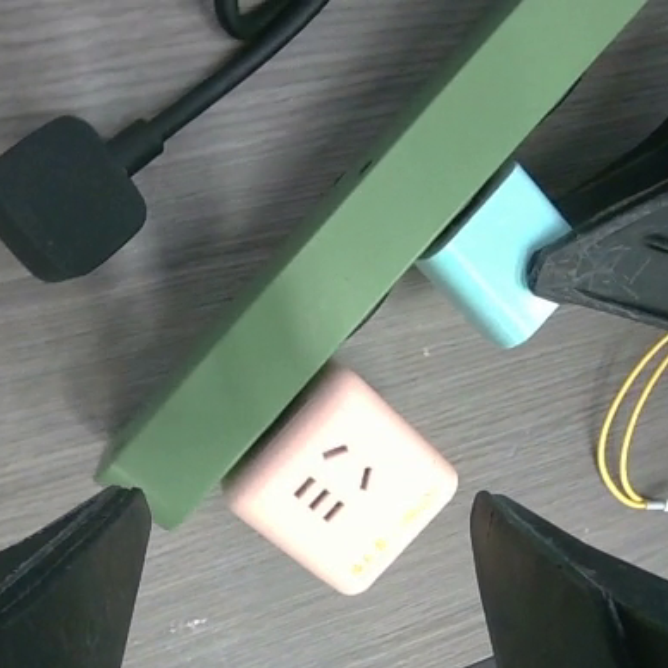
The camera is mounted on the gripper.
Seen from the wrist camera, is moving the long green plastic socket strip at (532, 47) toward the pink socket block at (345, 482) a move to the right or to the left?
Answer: Left.
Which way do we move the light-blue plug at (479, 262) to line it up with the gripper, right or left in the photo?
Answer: Left.
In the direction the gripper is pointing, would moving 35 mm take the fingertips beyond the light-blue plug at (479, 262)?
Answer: No.
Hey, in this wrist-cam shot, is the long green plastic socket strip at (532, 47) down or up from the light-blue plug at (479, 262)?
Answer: Up.
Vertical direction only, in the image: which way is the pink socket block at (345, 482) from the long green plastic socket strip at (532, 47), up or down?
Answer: Down.
